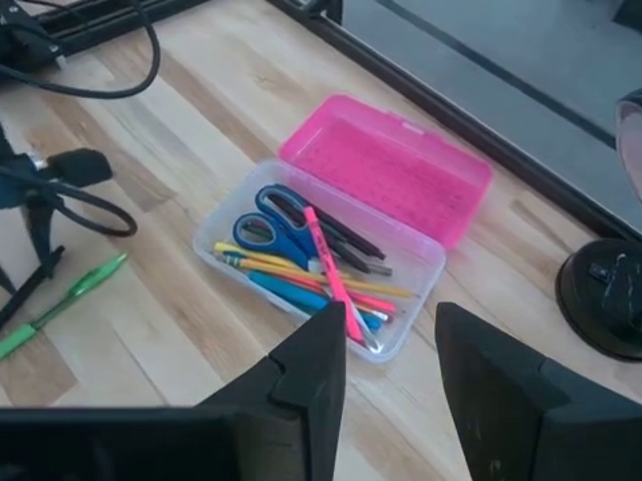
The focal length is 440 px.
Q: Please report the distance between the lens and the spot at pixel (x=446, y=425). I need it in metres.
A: About 0.365 metres.
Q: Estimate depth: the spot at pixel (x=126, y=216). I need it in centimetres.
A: About 46.4 centimetres.
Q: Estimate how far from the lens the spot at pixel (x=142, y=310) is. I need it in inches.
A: About 16.3 inches.
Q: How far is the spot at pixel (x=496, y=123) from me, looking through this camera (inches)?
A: About 72.0 inches.
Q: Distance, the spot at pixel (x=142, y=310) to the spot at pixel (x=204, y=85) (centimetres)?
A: About 31.9 centimetres.
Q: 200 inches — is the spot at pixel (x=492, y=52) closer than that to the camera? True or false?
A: True.
